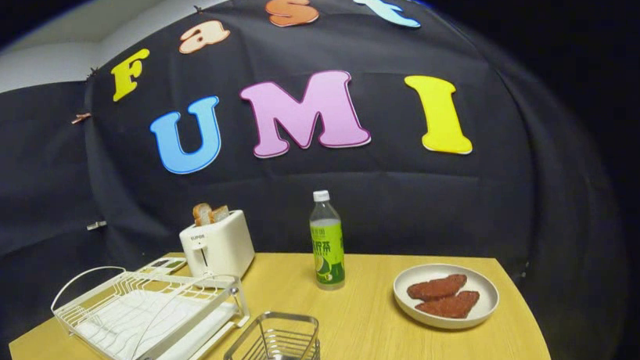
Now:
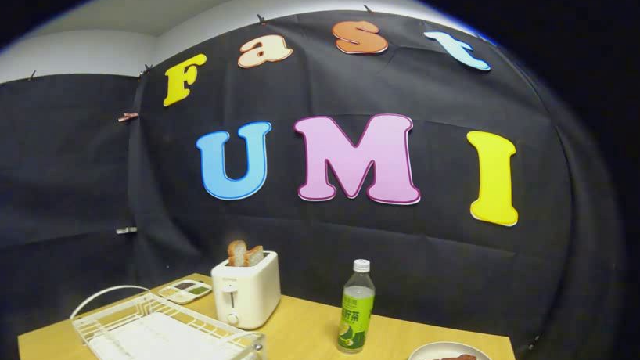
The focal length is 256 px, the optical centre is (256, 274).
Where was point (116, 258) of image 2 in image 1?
[91, 255]
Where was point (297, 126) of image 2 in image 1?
[243, 94]
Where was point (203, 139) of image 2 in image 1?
[156, 123]
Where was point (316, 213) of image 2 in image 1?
[274, 169]
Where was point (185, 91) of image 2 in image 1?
[132, 84]
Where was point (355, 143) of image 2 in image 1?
[299, 100]
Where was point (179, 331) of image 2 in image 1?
[158, 300]
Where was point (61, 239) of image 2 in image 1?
[35, 244]
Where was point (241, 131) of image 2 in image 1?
[191, 108]
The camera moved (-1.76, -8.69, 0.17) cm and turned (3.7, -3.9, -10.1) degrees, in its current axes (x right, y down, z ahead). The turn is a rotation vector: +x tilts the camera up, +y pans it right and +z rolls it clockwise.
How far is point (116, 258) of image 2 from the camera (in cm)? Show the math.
Match in image 1: (91, 255)
Lens distortion: too large to triangulate
Depth by eye ≈ 114.1 cm
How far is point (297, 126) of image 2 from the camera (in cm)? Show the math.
Match in image 1: (243, 94)
Lens distortion: too large to triangulate
Depth by eye ≈ 63.3 cm
